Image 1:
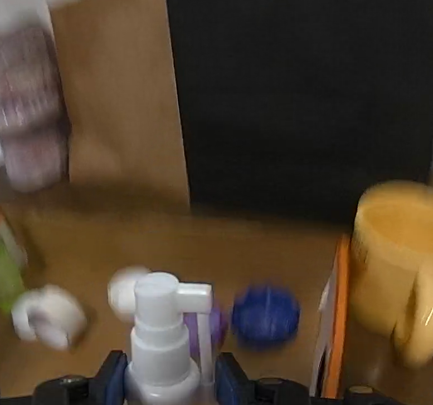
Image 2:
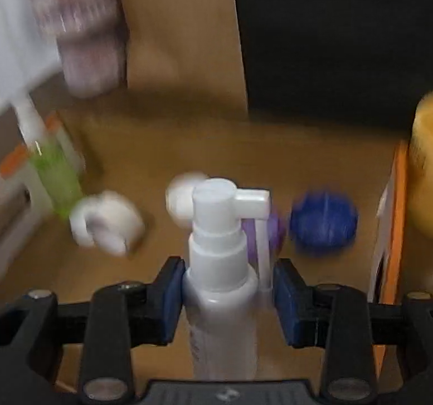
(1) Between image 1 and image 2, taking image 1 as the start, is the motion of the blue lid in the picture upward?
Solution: Yes
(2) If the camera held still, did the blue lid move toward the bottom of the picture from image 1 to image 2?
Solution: No
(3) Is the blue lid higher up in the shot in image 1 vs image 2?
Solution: No
